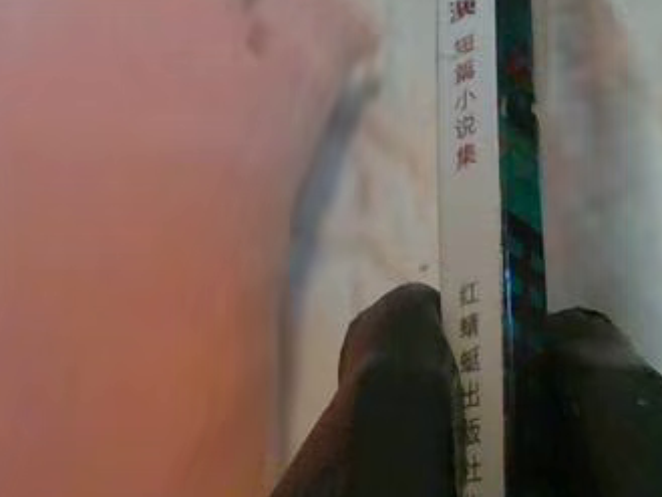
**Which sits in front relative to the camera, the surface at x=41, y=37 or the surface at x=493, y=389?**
the surface at x=493, y=389

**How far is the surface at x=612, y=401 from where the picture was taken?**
2.6 inches

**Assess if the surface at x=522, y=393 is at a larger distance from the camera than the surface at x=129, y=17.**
no

